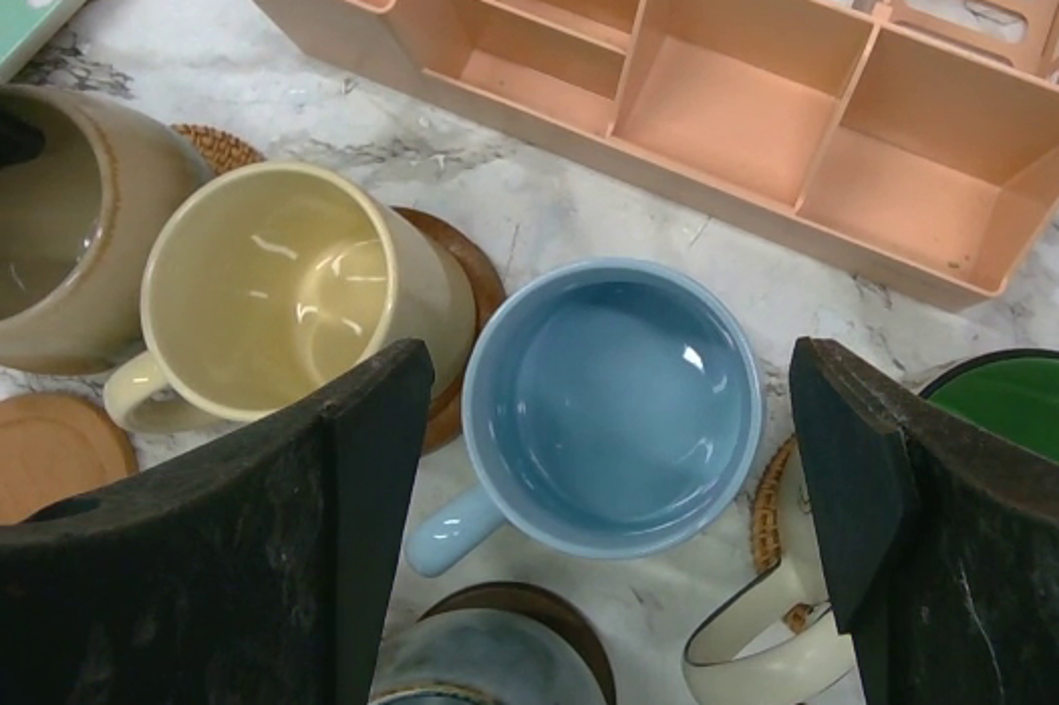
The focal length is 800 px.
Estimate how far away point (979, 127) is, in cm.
30.7
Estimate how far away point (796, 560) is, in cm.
28.3
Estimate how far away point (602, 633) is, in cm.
31.2
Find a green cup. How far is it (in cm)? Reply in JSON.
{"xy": [1055, 403], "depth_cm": 24.6}
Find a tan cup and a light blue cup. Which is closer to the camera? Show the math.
Tan cup: pixel (115, 202), depth: about 25.6 cm
Light blue cup: pixel (613, 397), depth: about 31.9 cm
Depths: 25.6 < 31.9
Closer: tan cup
